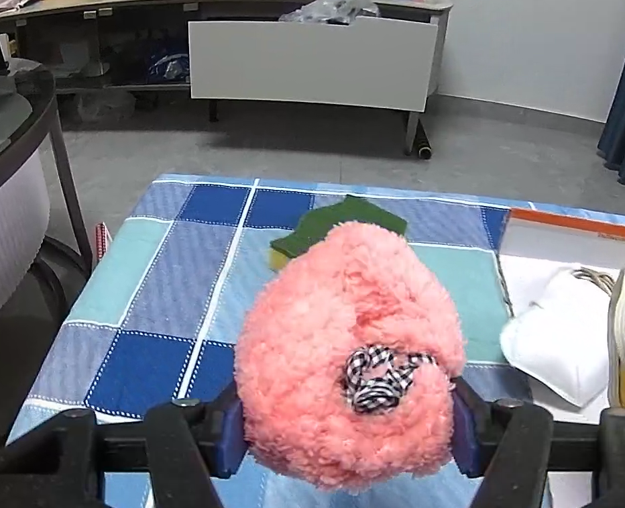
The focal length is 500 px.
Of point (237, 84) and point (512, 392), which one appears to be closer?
point (512, 392)

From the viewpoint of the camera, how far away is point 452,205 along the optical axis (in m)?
0.477

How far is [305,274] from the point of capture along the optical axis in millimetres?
132

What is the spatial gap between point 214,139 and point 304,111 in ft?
1.099

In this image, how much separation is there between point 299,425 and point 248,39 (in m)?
1.145

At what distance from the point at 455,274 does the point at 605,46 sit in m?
1.534

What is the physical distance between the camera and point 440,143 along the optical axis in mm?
1462

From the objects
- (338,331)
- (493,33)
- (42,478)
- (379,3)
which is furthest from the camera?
(493,33)

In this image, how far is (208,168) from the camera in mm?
1285

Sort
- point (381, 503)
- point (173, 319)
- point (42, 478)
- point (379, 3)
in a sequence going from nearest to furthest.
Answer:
point (42, 478)
point (381, 503)
point (173, 319)
point (379, 3)

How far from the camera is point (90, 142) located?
1.392 m

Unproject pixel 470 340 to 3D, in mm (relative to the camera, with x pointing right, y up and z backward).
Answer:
(111, -61, -339)

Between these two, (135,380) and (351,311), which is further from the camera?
(135,380)

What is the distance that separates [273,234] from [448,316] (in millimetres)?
310

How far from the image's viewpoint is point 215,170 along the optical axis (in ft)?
4.192

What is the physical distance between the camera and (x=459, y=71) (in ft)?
5.155

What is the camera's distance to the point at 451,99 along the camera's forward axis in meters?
1.635

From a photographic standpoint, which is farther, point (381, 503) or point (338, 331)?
point (381, 503)

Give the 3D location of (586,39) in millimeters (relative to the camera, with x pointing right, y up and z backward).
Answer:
(915, 742, -1408)

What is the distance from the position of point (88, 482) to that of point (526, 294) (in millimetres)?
371

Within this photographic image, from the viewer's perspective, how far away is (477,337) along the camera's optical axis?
13.43 inches

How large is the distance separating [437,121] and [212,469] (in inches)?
64.29

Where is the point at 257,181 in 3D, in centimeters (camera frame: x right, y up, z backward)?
(-5.7, 7.4, -50.6)
